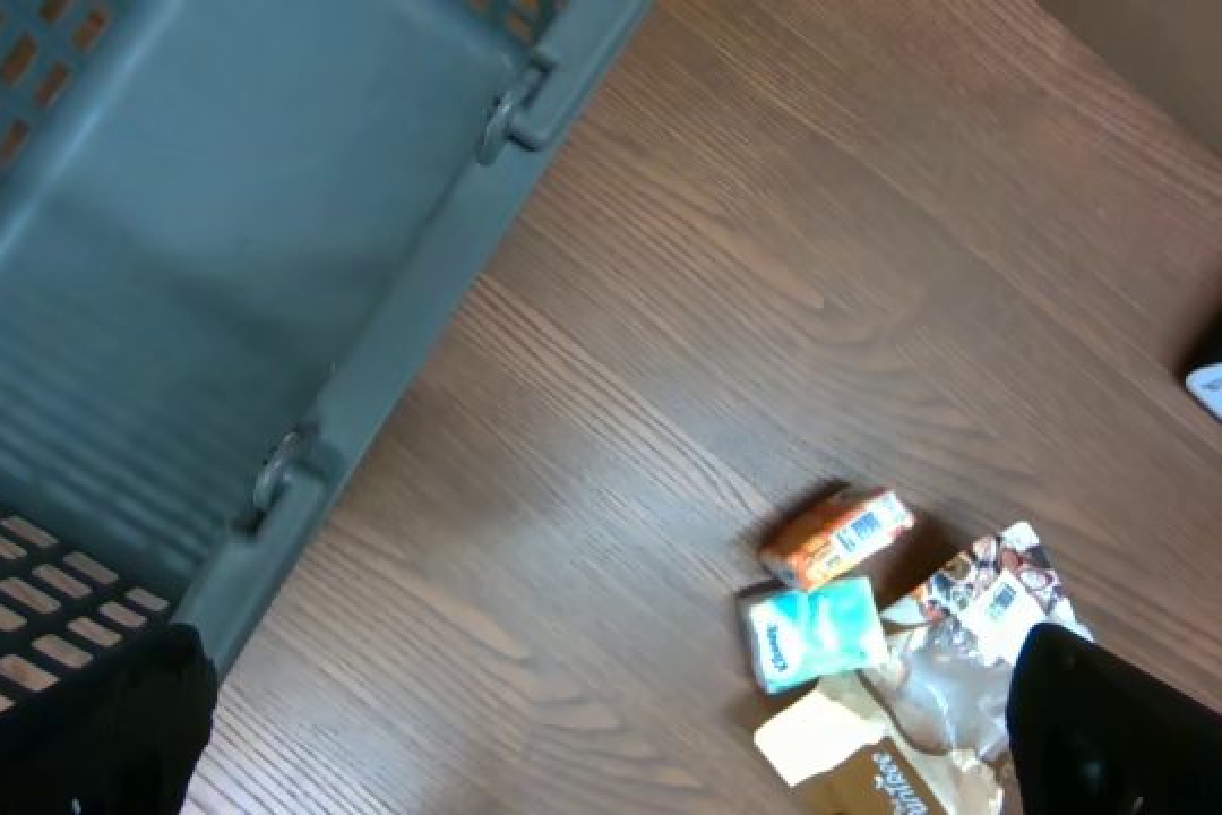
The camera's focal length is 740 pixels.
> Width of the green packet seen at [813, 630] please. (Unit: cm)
4.7cm
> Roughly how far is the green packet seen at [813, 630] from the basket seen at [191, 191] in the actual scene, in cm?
43.2cm
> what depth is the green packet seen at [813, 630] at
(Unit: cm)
42.5cm
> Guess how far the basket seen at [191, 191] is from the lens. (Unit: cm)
40.7cm
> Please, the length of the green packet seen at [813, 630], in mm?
76mm
